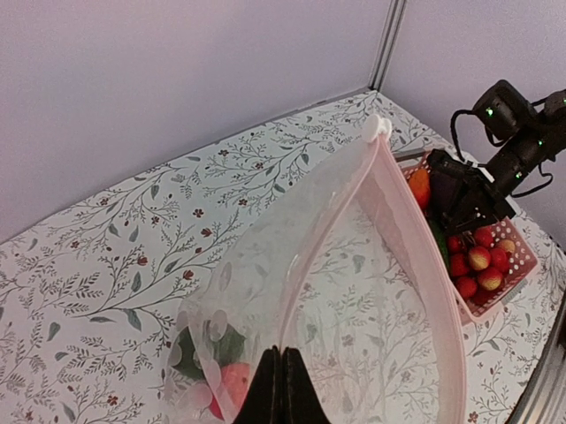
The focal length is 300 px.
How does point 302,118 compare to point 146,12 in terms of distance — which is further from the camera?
point 302,118

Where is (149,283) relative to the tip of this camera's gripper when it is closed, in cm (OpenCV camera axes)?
(-18.3, 5.3, 29.2)

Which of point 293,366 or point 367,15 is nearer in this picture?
point 293,366

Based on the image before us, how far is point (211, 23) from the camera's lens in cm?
41.0

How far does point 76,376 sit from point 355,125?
0.701 meters

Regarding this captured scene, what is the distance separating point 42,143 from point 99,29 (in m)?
0.188

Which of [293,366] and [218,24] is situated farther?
[218,24]

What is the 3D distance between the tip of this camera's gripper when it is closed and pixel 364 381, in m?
0.308

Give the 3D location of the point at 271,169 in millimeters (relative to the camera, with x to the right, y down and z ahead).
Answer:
(-15, -71, 542)

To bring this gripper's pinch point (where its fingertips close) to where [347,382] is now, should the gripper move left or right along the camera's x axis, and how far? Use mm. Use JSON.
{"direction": "right", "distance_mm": 83}

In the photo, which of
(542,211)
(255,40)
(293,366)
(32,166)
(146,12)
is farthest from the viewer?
(542,211)

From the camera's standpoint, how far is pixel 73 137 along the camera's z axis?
0.384 meters

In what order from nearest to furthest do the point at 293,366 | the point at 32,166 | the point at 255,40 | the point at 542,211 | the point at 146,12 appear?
1. the point at 293,366
2. the point at 146,12
3. the point at 32,166
4. the point at 255,40
5. the point at 542,211

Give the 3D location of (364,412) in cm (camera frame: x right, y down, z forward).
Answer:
(10.4, 25.2, 30.3)

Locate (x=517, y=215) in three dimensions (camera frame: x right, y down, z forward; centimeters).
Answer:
(54.0, 1.7, 53.9)

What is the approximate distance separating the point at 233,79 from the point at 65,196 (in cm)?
37.0

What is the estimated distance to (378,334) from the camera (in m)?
0.371

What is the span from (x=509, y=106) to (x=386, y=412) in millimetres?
422

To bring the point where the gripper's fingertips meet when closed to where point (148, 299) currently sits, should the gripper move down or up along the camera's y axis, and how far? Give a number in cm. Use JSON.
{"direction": "down", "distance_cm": 7.3}

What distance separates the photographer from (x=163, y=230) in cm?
44.1

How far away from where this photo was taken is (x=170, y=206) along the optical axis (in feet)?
1.541

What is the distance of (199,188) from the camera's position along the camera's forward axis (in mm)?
498

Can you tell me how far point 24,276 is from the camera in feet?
1.164

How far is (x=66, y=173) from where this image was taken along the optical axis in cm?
41.3

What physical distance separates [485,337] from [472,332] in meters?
0.027

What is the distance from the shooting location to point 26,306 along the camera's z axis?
1.072ft

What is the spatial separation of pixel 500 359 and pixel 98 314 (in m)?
0.599
